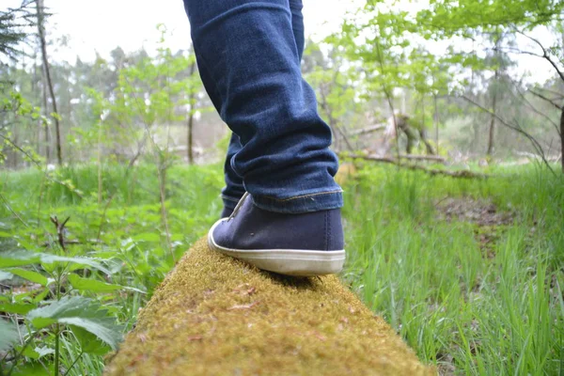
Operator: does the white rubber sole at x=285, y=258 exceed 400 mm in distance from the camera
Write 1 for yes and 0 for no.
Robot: 1
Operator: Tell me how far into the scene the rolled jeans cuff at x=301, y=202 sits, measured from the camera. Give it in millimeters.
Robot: 711
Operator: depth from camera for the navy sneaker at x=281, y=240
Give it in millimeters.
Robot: 713
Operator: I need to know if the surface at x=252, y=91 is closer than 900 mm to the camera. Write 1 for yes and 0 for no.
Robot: 1
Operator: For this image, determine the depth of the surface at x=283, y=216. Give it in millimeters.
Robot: 722
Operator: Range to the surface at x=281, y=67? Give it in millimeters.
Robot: 716
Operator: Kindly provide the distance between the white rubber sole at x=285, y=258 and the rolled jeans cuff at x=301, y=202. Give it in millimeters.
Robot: 83
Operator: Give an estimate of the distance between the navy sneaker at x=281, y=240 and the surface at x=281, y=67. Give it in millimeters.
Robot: 249
